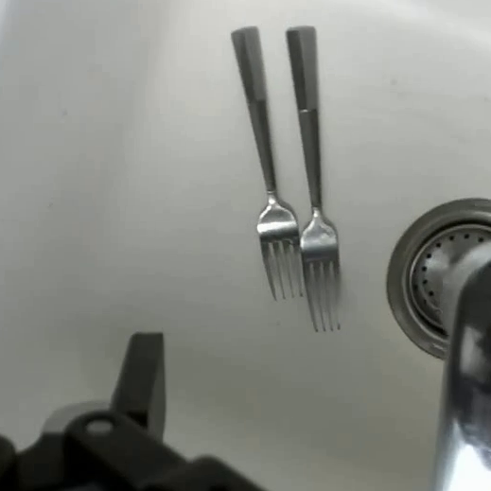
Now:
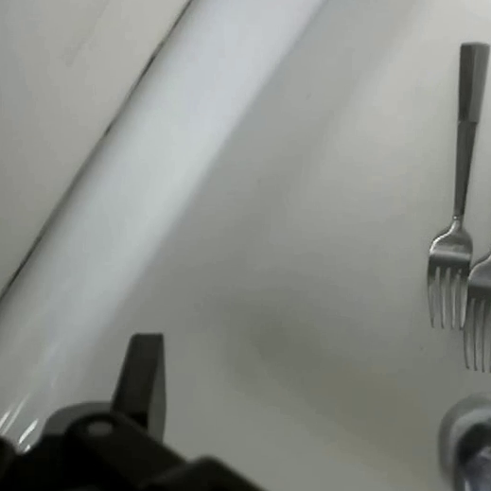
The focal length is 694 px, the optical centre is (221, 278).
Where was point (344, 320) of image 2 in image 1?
[196, 314]
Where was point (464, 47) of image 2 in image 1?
[234, 35]
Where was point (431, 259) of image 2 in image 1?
[262, 237]
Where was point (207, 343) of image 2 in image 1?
[71, 368]
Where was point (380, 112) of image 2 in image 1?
[175, 112]
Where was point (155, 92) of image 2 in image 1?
out of view
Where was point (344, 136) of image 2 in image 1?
[149, 143]
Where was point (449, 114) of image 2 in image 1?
[239, 98]
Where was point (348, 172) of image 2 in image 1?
[162, 175]
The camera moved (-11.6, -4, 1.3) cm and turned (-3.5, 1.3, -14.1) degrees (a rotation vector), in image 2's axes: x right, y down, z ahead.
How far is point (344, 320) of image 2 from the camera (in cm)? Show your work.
Match in image 1: (196, 314)
Lens distortion: small
With the camera's turn undone = (196, 314) rotated by (3.5, -1.3, 14.1) degrees = (178, 263)
Parallax in x = 178 - 344 = -166 px
Pixels from centre = 178 - 221 = -43 px
Depth = (focal length * move right - pixels from centre * move ahead) / parallax = (694 * (-11.6) - (-43) * 1.3) / (-166) = (-8050.4 - (-55.9)) / (-166) = -7994.5 / (-166) = 48.2 cm
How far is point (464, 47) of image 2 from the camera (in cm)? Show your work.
Match in image 1: (234, 35)
Lens distortion: small
With the camera's turn undone = (234, 35) rotated by (3.5, -1.3, 14.1) degrees = (284, -4)
Parallax in x = 284 - 464 = -180 px
Pixels from centre = 284 - 221 = 63 px
Depth = (focal length * move right - pixels from centre * move ahead) / parallax = (694 * (-11.6) - 63 * 1.3) / (-180) = (-8050.4 - 81.9) / (-180) = -8132.3 / (-180) = 45.2 cm
